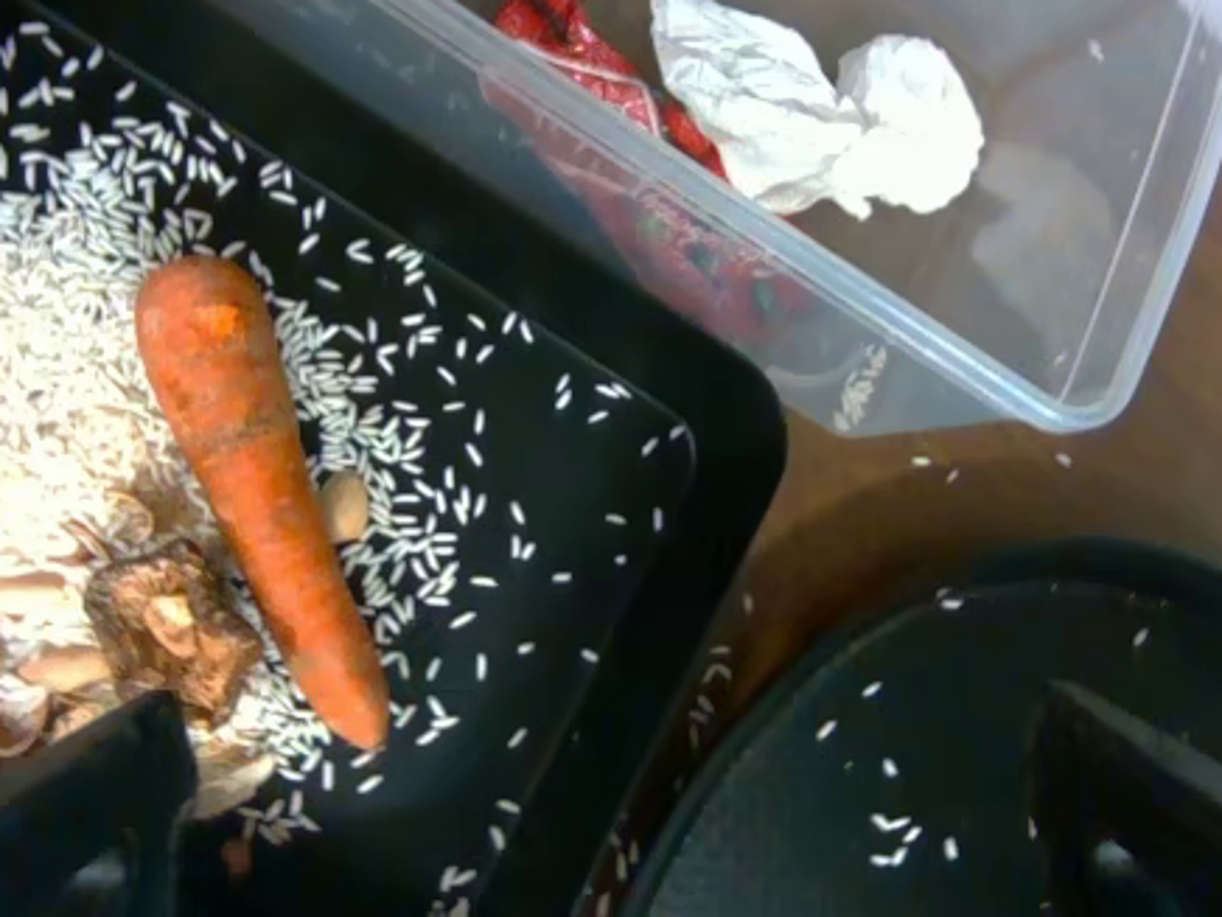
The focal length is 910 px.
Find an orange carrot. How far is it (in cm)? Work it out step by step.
Pixel: (211, 357)
Opposite edges: (181, 263), (338, 733)
Span in pixels = sqrt((338 - 181)^2 + (733 - 263)^2) = 496 px
Actual span ≈ 12.1 cm
Distance from the camera = focal length * actual span / span in pixels = 910 * 12.1 / 496 = 22.2 cm
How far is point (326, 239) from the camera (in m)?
0.257
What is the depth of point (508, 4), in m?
0.282
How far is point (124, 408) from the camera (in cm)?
22.9
